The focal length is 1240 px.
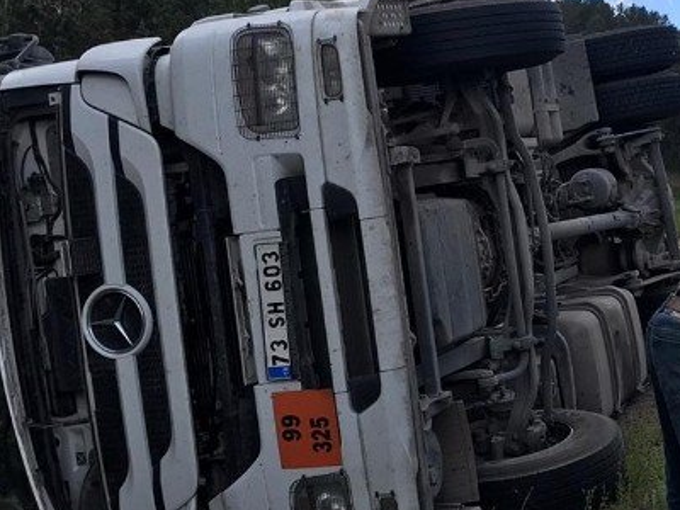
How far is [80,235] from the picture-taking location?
4584 mm

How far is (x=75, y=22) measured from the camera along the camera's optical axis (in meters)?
20.2

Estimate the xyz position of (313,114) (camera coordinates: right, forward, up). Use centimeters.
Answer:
(-9, 423, 48)

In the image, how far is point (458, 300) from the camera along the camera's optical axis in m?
4.84

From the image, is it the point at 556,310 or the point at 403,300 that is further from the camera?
the point at 556,310

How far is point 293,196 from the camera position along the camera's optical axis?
4.29 meters

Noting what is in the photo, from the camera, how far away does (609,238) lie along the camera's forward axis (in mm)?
7457

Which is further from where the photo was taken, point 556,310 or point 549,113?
point 549,113

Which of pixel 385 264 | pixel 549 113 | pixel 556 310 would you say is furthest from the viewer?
pixel 549 113

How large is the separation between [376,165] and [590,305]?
7.84 ft

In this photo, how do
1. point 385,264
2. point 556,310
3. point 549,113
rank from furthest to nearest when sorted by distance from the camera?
point 549,113
point 556,310
point 385,264

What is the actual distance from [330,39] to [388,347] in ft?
3.48

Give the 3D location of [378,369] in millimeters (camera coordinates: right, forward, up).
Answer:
(133, 4210, -382)

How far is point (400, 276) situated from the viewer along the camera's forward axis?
13.9 ft

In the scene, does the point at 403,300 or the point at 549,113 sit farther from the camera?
the point at 549,113

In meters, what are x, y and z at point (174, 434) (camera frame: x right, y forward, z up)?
(-0.55, 4.42, -0.61)

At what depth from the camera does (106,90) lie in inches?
178

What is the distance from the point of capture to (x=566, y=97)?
727cm

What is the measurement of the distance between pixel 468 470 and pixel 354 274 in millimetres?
929

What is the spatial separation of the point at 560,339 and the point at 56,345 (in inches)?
89.8

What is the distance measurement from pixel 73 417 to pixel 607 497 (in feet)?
6.74

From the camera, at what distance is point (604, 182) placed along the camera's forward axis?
7140 mm

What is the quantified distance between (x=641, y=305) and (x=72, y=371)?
3.92 m
